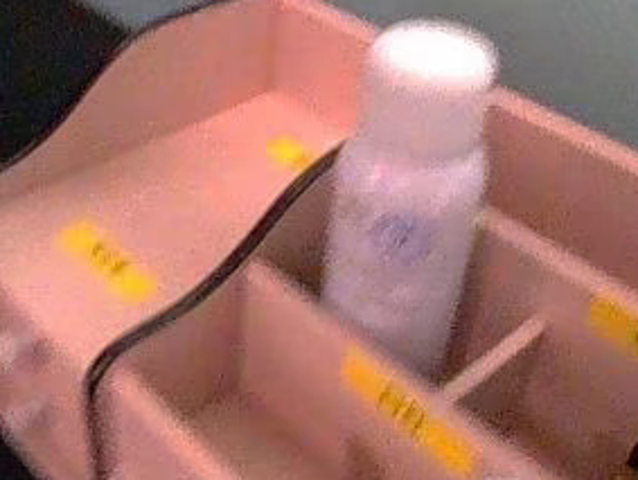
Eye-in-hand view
Using depth, how far is pixel <253, 255> from pixel <16, 23>? A rough figure will do. It comes to 45 centimetres.
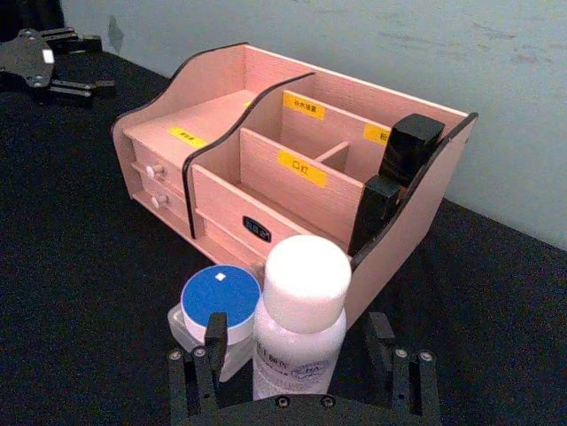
Using depth, how far is pixel <407, 242> from pixel <457, 343>? A rough figure will do. It comes to 9 centimetres.
